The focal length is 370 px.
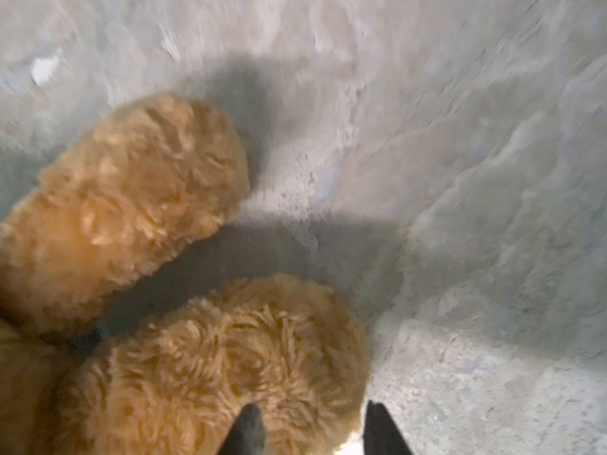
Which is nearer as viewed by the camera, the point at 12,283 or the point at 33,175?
the point at 12,283

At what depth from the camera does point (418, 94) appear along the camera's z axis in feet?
0.516

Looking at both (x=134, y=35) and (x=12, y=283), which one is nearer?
(x=12, y=283)

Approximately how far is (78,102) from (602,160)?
0.836 feet

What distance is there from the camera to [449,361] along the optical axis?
5.96 inches

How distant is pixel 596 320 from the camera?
0.453ft

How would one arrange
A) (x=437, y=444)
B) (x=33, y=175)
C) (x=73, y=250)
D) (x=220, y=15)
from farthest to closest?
(x=33, y=175)
(x=220, y=15)
(x=437, y=444)
(x=73, y=250)

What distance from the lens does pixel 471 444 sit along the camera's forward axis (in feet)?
0.488

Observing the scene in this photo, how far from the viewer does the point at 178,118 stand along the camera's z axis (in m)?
0.132

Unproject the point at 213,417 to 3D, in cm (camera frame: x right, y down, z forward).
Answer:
(-2.9, 5.7, 12.1)

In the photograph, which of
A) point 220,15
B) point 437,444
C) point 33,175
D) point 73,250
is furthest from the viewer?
point 33,175

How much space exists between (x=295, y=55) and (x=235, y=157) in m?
0.062

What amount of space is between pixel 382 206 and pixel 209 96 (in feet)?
0.332

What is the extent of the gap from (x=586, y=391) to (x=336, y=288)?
100mm

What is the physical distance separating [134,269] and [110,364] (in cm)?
3.1

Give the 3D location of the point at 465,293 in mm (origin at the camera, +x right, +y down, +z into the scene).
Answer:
(67, 25, 150)

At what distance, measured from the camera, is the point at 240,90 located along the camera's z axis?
0.180m

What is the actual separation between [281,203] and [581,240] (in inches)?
4.83

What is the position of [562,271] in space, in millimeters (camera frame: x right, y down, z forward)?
(101, 16, 141)

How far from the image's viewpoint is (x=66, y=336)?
15.0 cm

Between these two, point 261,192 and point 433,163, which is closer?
point 433,163

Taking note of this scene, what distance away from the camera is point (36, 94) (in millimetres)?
216

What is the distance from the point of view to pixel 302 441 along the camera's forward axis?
0.118m
